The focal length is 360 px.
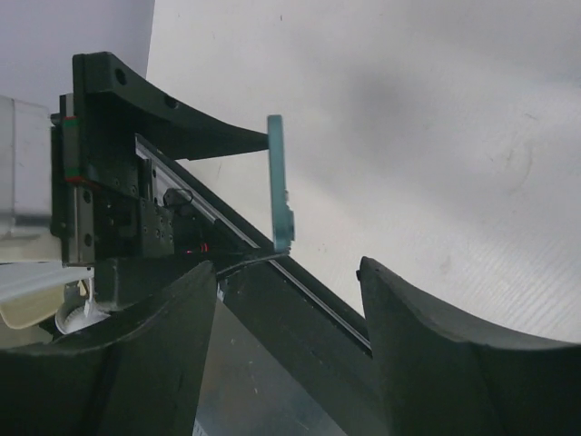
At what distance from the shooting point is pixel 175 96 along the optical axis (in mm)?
596

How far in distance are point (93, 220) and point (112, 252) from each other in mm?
21

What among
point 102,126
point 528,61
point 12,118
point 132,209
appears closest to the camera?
point 12,118

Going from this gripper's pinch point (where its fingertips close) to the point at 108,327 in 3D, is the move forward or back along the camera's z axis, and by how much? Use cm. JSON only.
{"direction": "back", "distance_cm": 6.9}

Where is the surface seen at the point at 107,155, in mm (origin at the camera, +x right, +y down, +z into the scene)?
(-92, -34, 176)

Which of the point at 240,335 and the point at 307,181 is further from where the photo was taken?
the point at 240,335

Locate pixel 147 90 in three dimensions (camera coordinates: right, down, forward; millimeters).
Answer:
(-76, -69, 184)

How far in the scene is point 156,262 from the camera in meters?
0.17

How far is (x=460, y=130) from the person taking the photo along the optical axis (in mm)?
318

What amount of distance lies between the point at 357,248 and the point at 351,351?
0.14 meters

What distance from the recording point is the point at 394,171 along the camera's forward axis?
36.6 cm

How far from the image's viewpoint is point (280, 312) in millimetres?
515

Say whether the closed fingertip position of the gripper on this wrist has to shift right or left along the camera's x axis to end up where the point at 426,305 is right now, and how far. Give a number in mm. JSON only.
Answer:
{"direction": "right", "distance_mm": 36}

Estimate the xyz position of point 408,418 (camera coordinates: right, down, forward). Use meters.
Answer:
(0.030, 0.050, 0.091)

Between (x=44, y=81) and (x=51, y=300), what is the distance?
168.5cm

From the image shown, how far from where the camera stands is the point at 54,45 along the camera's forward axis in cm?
58.7

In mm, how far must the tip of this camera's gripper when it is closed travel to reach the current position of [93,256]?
93

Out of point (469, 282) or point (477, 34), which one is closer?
point (477, 34)

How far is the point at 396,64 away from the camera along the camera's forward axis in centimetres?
34.5

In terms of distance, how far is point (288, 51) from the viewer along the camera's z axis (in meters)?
0.43

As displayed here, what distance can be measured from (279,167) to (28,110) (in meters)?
0.10

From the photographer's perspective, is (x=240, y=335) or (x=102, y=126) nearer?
(x=102, y=126)

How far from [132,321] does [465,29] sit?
344 millimetres

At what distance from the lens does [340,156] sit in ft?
1.33

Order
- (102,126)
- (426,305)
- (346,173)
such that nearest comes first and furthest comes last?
(426,305), (102,126), (346,173)

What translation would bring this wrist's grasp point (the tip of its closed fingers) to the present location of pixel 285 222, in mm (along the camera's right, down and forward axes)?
(-2, -18, 25)

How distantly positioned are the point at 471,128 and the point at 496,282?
141 millimetres
